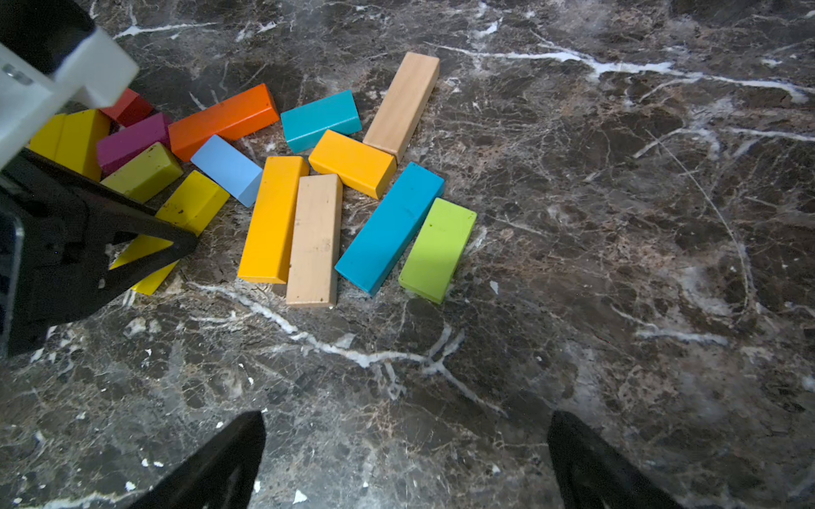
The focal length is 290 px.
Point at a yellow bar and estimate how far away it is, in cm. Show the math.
Position in the image: (267, 250)
Opposite edges: (261, 282), (285, 157)
Apparent size = √((285 − 261)² + (282 − 157)²) = 127 px
Physical size ≈ 9.2 cm
Depth = focal length × physical size ÷ apparent size = 290 × 9.2 ÷ 127 = 21.0 cm
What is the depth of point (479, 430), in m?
0.164
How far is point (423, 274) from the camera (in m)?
0.180
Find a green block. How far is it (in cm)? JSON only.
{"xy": [151, 170], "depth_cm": 23.3}
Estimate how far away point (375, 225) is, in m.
0.194
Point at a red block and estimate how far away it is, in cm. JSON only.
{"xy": [131, 108], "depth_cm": 26.0}
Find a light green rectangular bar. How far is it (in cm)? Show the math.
Position in the image: (431, 264)
Opposite edges: (418, 294), (455, 204)
Apparent size = √((455 − 418)² + (294 − 204)²) = 97 px
Physical size ≈ 6.2 cm
Depth = focal length × physical size ÷ apparent size = 290 × 6.2 ÷ 97 = 18.5 cm
